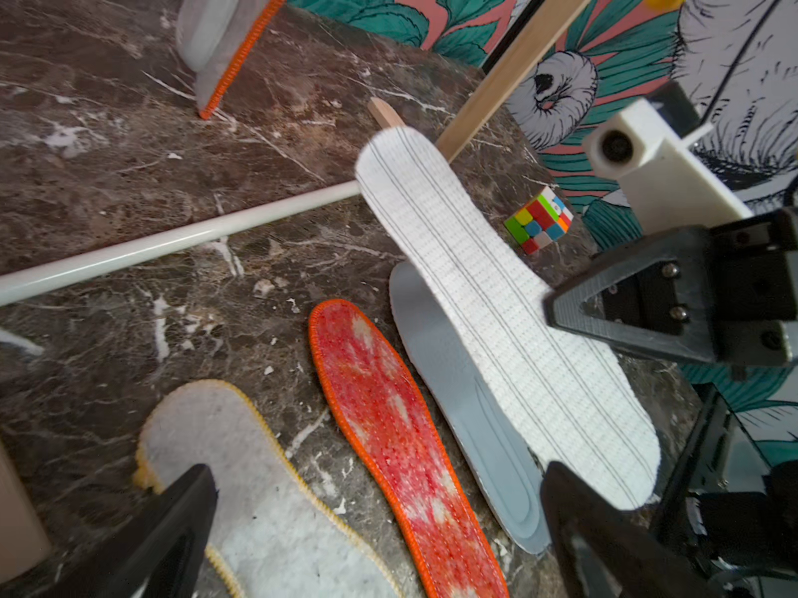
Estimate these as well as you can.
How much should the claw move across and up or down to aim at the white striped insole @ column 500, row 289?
right: 62mm; up: 13mm
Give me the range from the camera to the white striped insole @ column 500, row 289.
165mm
